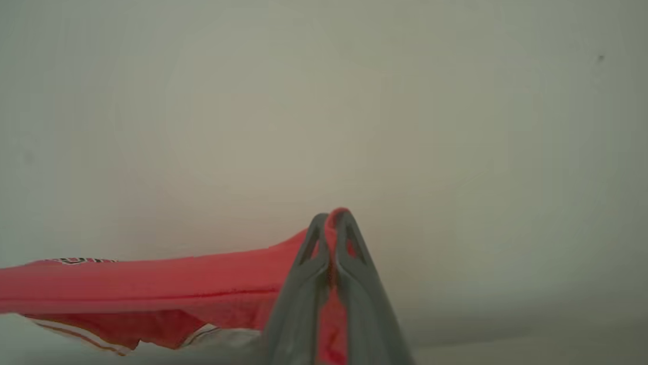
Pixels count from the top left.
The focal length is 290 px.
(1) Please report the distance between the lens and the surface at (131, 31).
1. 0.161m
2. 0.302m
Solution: 2
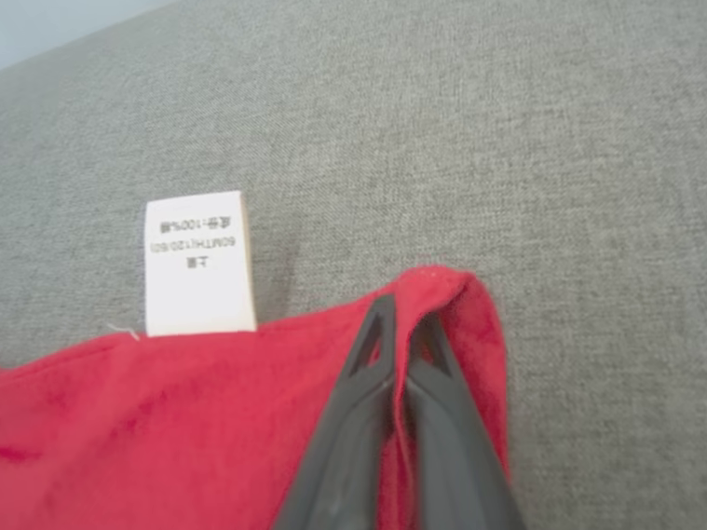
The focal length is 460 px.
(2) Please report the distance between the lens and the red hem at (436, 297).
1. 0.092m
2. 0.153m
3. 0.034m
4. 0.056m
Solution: 1
